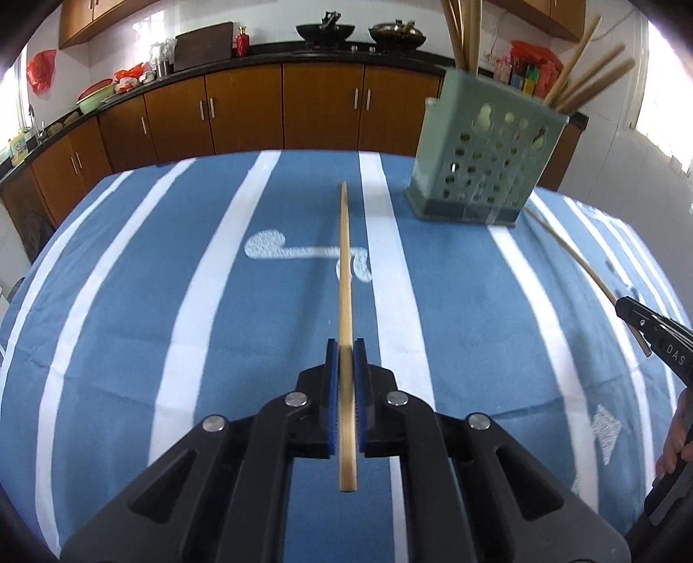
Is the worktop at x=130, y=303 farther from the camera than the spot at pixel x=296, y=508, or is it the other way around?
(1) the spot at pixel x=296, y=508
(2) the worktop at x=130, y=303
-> 2
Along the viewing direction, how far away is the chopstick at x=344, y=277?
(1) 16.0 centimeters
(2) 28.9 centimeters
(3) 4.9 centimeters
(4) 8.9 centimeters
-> 1
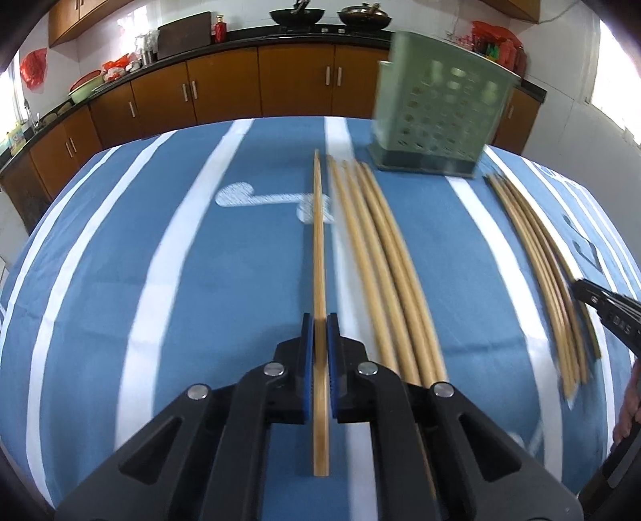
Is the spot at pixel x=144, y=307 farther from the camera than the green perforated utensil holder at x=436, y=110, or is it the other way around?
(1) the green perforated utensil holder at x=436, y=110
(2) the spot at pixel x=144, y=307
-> 1
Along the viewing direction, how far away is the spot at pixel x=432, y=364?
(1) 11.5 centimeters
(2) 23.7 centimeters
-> 1
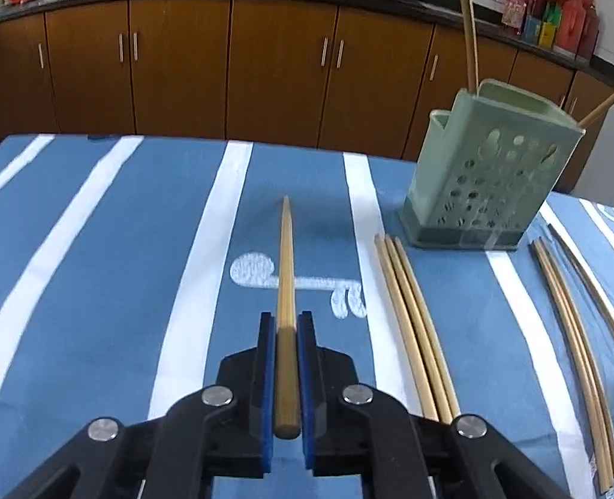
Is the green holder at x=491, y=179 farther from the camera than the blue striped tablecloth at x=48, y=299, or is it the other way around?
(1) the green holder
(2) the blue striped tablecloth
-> 1
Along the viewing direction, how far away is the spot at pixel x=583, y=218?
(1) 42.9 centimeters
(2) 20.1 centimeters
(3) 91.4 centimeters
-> 1
